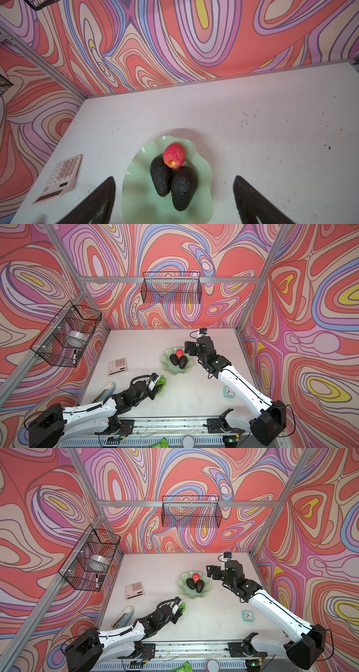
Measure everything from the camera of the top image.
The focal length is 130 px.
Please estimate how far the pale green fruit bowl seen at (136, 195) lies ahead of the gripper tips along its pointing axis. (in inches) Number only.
5.5
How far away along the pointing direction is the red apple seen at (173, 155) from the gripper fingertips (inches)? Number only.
6.6
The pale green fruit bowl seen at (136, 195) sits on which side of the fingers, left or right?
left
